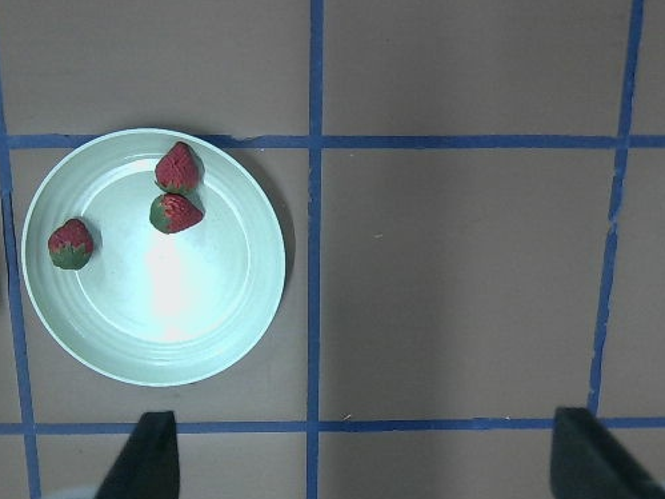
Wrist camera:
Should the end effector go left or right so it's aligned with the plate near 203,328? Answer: Left, no doubt.
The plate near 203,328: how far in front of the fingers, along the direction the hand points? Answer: Estimated 328 mm.
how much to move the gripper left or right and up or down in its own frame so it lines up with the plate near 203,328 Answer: You'd move 111 mm left and 77 mm down.
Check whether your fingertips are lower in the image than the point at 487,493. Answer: No.
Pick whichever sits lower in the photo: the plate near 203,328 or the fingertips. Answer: The fingertips are lower in the photo.
